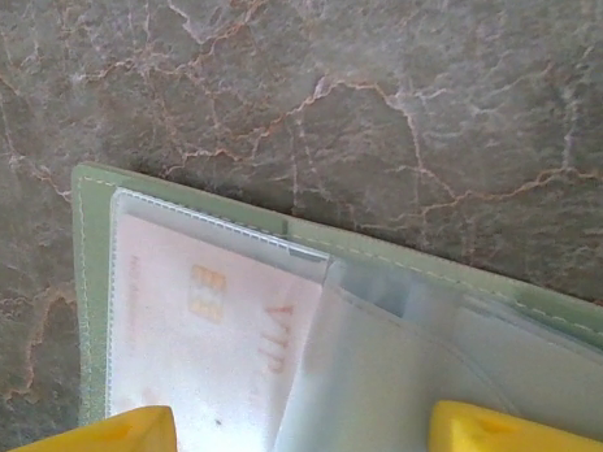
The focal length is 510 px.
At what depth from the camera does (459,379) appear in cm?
8.8

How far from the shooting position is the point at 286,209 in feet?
0.347

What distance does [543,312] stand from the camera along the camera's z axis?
0.268ft

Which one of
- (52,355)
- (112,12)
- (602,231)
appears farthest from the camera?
(52,355)

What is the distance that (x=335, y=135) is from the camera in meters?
0.097

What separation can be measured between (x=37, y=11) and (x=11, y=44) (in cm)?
1.5

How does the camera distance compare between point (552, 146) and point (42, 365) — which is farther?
point (42, 365)

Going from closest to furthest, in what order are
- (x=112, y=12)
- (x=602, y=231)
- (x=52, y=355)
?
(x=602, y=231)
(x=112, y=12)
(x=52, y=355)

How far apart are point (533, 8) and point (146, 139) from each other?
8.6cm

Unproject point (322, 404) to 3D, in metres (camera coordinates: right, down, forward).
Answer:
(0.004, 0.035, 0.099)

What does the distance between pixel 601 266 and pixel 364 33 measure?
55 millimetres

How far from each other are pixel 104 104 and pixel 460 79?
0.284 ft

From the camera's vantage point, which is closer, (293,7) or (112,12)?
(293,7)

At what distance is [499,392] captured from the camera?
0.085 m

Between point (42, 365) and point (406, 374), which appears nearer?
point (406, 374)

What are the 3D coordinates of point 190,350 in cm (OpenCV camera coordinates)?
(-2.5, 2.8, 11.3)

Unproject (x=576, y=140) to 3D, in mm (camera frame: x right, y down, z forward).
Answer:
(42, -13, 77)

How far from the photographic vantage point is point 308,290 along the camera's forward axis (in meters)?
0.096

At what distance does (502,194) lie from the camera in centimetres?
8.4

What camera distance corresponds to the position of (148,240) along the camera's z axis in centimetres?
11.3

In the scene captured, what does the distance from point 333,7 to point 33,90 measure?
0.092 m

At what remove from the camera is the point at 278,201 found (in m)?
0.106

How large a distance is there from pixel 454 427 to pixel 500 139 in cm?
4.7
